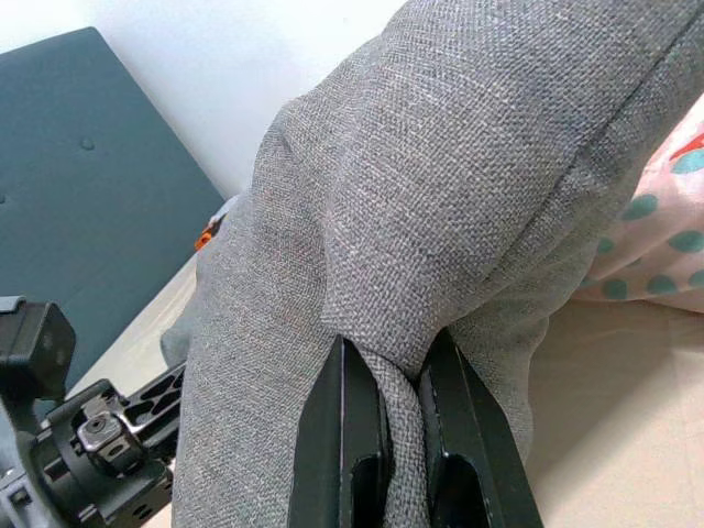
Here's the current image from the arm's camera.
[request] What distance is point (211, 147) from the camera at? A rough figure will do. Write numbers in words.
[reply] one hundred three centimetres
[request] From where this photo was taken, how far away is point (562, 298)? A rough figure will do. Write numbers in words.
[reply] thirteen centimetres
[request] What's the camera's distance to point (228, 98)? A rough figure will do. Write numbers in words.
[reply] ninety-five centimetres
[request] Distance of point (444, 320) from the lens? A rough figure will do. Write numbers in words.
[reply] eight centimetres
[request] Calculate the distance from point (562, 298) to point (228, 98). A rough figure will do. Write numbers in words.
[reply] ninety-four centimetres
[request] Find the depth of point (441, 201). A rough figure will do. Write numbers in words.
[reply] eight centimetres
